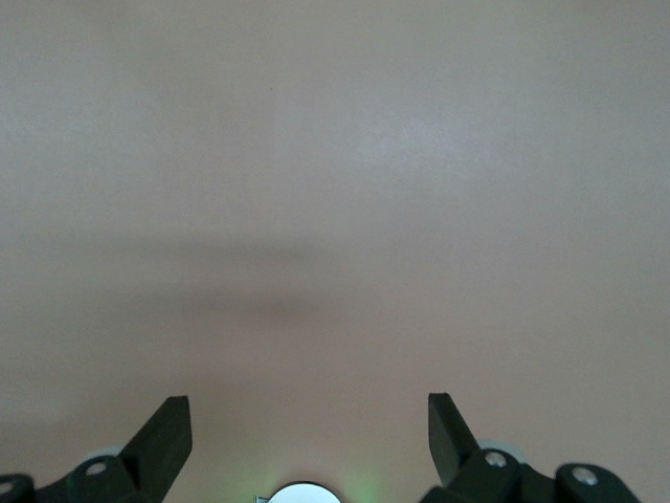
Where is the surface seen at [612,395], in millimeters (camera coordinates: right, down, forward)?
(463, 239, 674)

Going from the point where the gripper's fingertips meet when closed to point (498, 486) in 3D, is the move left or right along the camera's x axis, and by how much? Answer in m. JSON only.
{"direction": "right", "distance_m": 0.049}

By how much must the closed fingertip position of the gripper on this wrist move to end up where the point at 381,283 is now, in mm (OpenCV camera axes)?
(81, -11, 486)

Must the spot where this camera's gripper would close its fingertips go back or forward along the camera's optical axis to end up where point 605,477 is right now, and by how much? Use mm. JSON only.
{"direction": "back", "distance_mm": 69}

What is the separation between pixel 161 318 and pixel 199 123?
1.045 feet

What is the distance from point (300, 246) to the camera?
64.1 centimetres

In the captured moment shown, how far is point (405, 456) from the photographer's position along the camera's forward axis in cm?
70.2

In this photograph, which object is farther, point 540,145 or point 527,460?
point 527,460

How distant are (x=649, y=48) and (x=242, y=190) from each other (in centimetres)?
63.4

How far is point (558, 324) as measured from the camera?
2.150 ft

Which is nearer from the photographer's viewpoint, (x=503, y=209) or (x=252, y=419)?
(x=503, y=209)

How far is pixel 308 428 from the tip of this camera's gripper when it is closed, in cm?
58.7

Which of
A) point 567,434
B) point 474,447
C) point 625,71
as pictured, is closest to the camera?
point 474,447

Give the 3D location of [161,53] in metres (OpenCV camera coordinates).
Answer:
(-0.262, -0.296, 0.597)

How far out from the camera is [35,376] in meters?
0.685

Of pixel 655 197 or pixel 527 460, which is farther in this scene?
pixel 527 460

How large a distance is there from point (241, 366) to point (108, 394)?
9.37 inches

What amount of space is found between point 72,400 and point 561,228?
86.1cm

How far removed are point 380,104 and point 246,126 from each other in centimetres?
20.4

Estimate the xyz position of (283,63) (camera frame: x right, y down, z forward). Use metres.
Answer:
(-0.081, -0.280, 0.596)

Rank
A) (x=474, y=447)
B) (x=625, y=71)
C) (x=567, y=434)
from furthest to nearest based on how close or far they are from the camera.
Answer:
(x=567, y=434)
(x=625, y=71)
(x=474, y=447)

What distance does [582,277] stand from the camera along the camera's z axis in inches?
25.25

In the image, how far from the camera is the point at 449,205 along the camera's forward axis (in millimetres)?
628

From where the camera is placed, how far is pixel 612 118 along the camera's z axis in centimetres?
60.0

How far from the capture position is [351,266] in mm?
646

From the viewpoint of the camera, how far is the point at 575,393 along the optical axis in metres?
0.675

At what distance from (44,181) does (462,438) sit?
73.1cm
